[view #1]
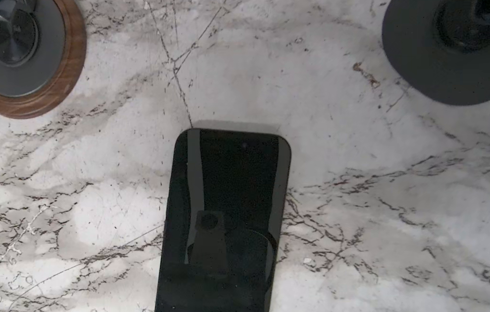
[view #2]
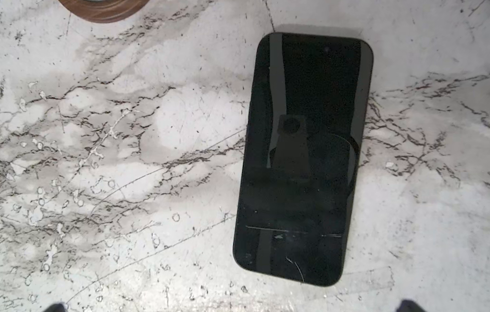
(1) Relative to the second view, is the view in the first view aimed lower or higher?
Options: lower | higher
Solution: higher
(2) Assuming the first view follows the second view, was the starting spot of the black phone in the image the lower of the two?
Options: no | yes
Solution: no
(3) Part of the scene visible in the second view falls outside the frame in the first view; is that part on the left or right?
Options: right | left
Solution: left
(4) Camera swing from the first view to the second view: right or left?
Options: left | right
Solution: left
